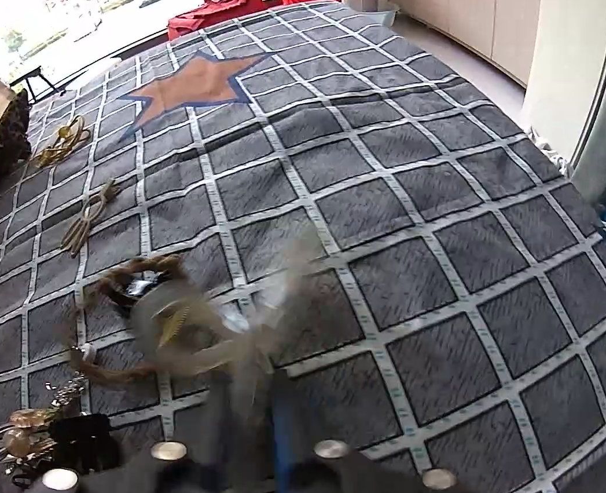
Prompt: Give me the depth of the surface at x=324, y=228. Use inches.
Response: 6.4in

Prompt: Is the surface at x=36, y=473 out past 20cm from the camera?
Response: no

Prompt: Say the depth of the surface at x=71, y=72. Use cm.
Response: 150.9cm

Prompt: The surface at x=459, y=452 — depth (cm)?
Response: 10.1cm

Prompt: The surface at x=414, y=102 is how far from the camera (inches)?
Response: 8.6in

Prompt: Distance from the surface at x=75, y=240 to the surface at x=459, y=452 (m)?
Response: 0.226m

